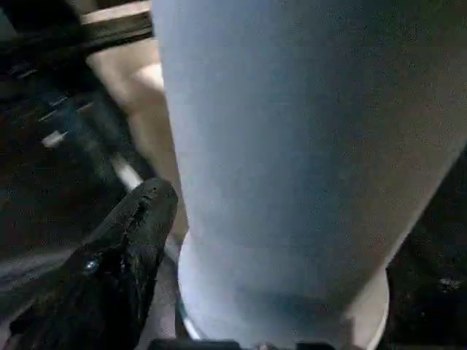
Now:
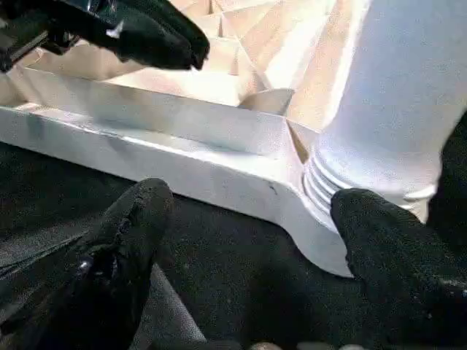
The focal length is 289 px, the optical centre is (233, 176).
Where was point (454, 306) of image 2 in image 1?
on the gripper
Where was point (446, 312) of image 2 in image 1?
on the gripper
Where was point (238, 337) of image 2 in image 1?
out of view
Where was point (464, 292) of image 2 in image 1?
on the gripper
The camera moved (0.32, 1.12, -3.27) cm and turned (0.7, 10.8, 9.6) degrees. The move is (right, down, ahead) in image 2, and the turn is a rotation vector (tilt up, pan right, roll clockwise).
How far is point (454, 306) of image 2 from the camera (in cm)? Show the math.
Match in image 1: it moves with the camera, so can't triangulate
Estimated depth: about 5.5 cm
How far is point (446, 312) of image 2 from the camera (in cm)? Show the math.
Match in image 1: it moves with the camera, so can't triangulate
Estimated depth: about 5.5 cm
